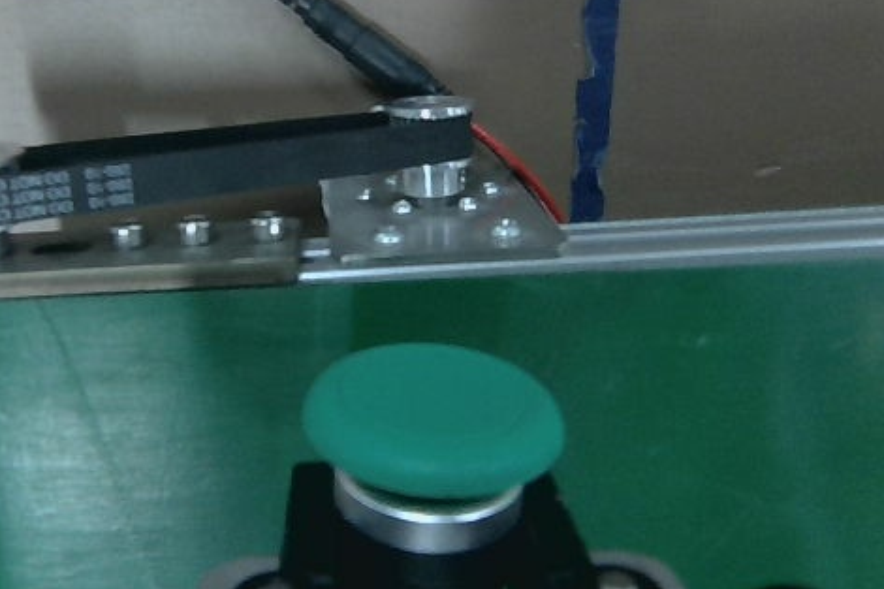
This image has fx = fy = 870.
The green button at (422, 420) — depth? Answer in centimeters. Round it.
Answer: Somewhere near 14 centimeters.
